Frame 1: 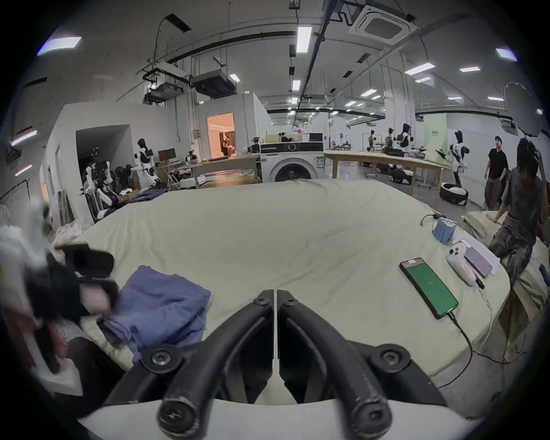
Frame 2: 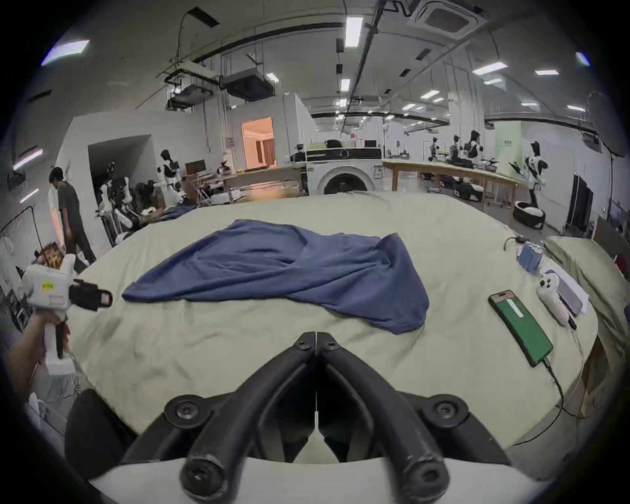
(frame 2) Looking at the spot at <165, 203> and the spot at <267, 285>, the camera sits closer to the spot at <267, 285>.
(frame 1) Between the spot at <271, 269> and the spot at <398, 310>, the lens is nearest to the spot at <398, 310>.
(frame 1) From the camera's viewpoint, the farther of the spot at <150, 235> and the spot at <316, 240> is the spot at <150, 235>.
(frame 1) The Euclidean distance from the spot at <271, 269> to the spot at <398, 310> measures 26.5 cm.
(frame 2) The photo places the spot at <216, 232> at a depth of 53.4 cm.
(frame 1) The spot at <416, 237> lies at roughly 37.4 cm from the camera.
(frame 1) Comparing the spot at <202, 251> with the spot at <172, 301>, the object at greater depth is the spot at <202, 251>.
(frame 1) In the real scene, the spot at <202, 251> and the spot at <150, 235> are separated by 28.6 cm, point to point.
